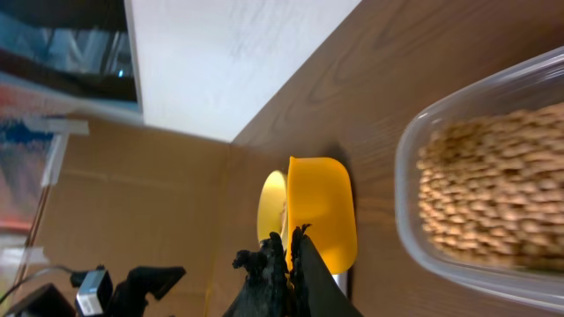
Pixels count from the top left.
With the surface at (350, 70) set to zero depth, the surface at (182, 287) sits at 23.3 inches.
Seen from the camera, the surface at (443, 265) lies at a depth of 6.8 inches.
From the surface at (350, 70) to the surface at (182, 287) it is 38.2 inches.
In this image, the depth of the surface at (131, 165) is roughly 42.1 inches.
